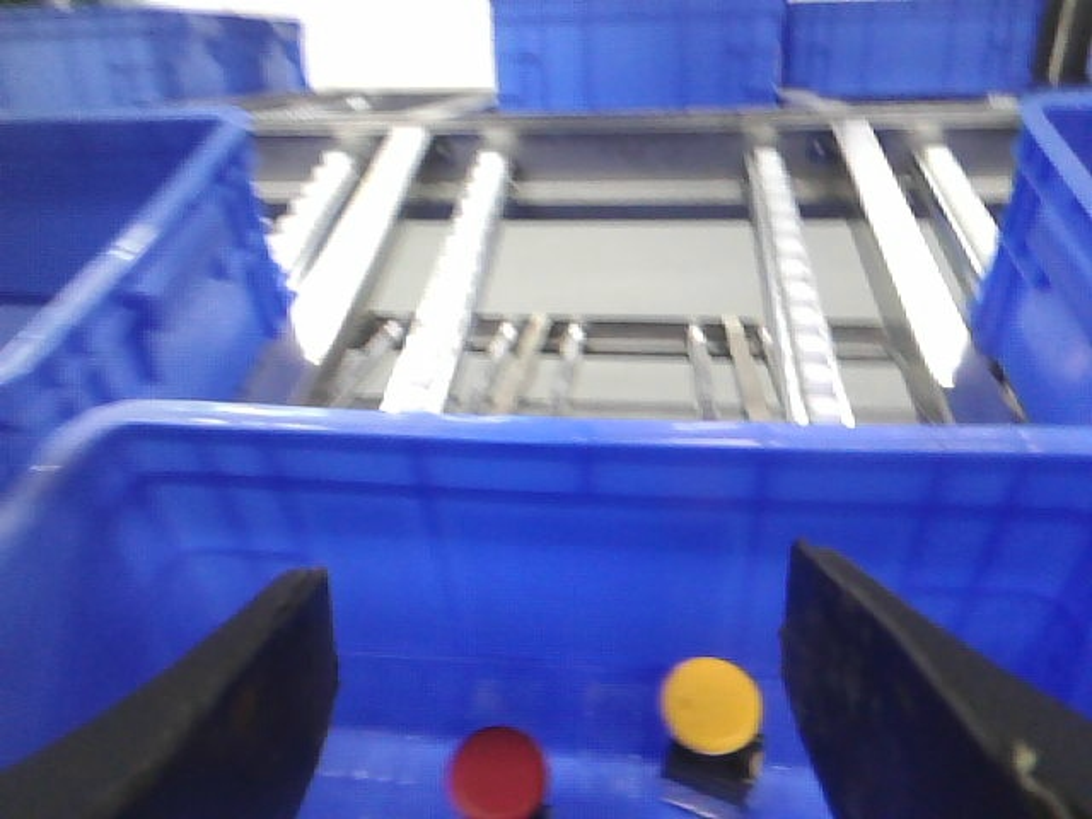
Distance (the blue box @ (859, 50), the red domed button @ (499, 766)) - 1.579 meters
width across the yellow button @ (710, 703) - 0.039 meters
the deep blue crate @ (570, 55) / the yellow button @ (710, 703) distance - 1.152 meters
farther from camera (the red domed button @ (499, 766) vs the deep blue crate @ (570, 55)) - the deep blue crate
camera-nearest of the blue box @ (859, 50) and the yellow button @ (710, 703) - the yellow button
